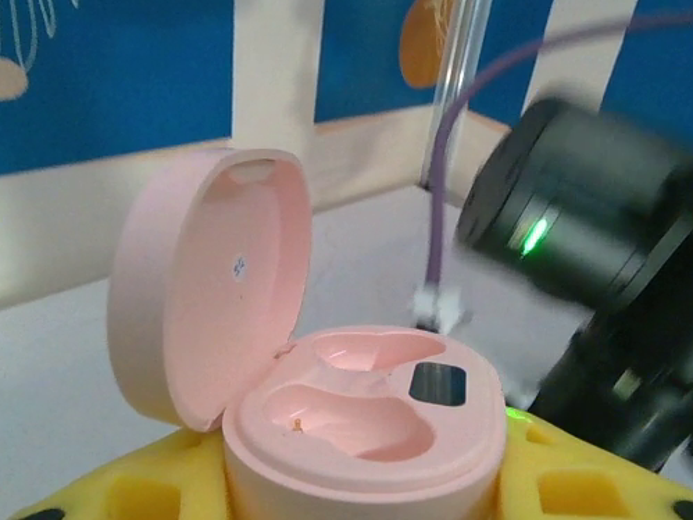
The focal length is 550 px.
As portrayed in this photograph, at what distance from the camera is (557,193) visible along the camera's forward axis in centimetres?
17.8

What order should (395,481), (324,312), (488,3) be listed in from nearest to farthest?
(395,481) < (324,312) < (488,3)

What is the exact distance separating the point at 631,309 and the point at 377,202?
0.644 metres

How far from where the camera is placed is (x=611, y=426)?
21.4 centimetres

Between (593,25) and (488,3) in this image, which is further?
(488,3)

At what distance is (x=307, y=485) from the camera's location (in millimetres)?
62

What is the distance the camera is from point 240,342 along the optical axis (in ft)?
0.299

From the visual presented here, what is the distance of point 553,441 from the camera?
0.250ft

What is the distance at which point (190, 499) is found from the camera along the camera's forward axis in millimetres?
65

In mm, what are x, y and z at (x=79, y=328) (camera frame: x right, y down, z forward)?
(-257, 66, 532)

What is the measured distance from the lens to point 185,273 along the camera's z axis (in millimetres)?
74

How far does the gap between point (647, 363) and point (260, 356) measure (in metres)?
0.169

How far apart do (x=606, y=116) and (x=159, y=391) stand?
0.170 metres

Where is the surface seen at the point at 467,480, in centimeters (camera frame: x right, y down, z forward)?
(1.4, 2.6, 6.4)

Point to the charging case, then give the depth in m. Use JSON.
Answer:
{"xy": [356, 474], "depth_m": 0.062}

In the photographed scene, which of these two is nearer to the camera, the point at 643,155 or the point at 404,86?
the point at 643,155

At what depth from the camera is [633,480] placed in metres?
0.066

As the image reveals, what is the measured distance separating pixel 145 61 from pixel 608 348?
0.507 m
